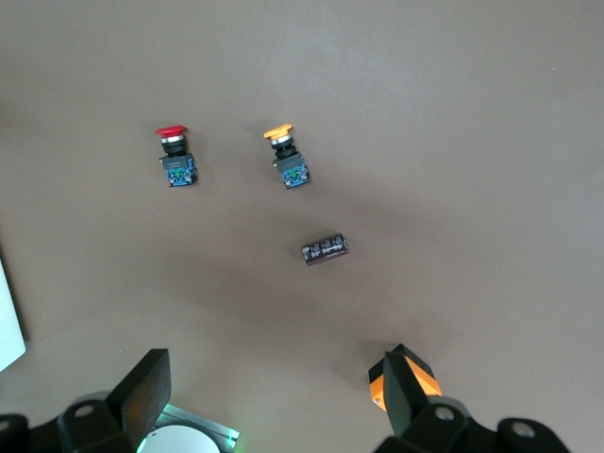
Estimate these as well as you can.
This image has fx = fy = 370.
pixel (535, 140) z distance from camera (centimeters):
47
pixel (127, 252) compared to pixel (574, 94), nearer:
pixel (574, 94)
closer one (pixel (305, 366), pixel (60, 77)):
pixel (60, 77)
